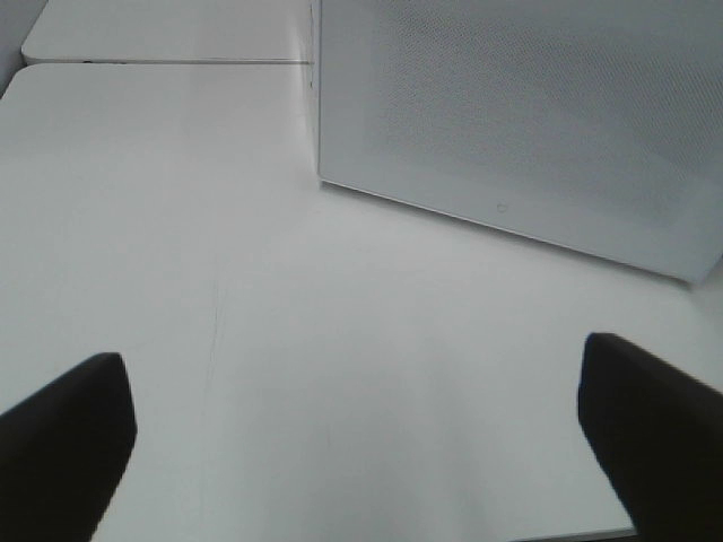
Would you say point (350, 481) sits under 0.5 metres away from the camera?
Yes.
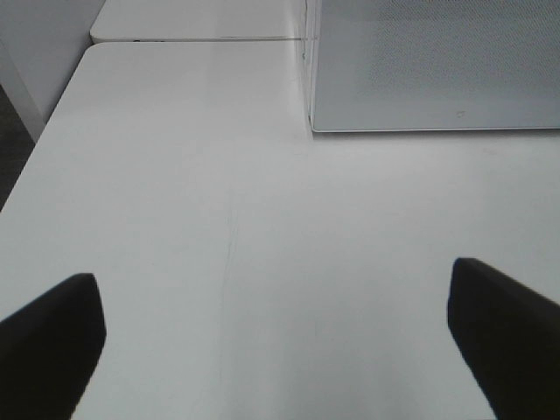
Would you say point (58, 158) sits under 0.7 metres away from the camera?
Yes.
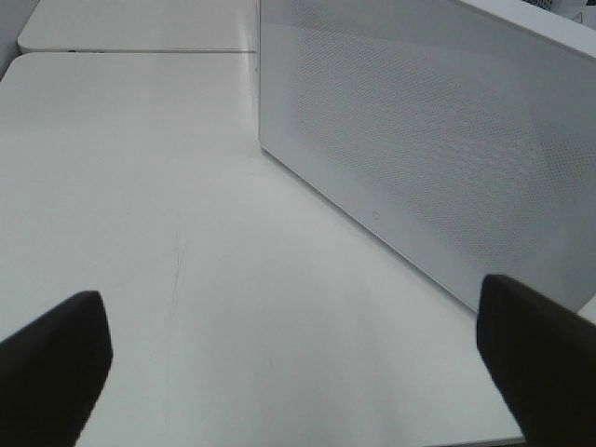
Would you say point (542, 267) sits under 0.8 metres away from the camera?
Yes.
